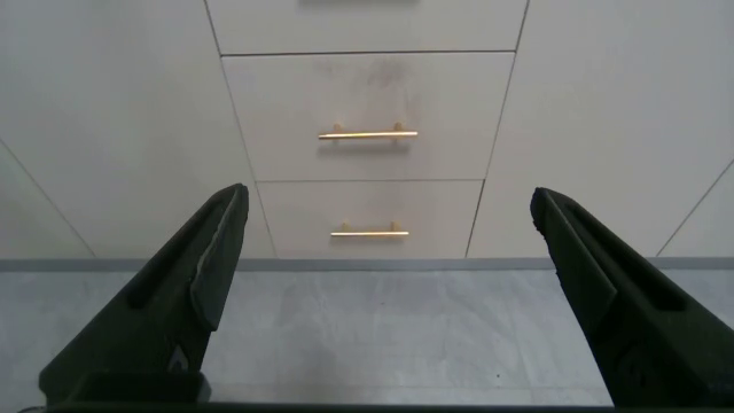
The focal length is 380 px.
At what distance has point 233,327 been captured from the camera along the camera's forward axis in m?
0.800

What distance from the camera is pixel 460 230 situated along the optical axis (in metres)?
0.766

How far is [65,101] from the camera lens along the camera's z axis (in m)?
0.558

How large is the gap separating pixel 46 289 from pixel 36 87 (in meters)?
0.502

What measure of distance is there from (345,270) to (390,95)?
45.0cm

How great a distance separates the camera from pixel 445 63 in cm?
51.0

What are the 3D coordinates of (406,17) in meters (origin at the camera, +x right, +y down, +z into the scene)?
(0.052, -0.235, 0.469)

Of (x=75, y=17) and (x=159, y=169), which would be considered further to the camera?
(x=159, y=169)

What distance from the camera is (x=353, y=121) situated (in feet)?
1.892

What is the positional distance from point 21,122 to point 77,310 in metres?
0.403

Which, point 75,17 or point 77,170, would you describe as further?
point 77,170

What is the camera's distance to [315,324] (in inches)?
31.56

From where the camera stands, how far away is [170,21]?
1.544ft

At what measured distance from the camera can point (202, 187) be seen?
683 millimetres

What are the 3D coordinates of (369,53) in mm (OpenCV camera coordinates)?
(7, -204, 503)

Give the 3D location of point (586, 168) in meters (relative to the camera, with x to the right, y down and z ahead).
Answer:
(0.382, -0.065, 0.644)

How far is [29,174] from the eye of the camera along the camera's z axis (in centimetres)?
67.1

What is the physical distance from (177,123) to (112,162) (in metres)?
0.166

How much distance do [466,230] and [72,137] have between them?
28.26 inches

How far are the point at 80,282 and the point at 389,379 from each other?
703mm

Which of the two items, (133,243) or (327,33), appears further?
(133,243)
